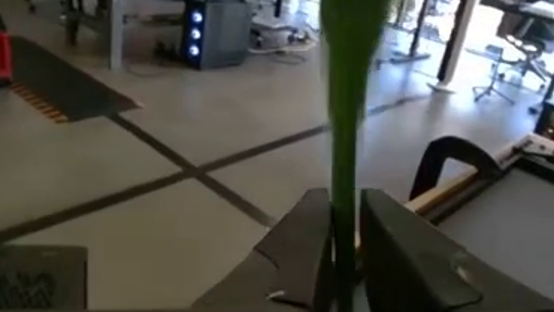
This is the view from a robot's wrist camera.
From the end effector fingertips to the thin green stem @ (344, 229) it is 13 mm.
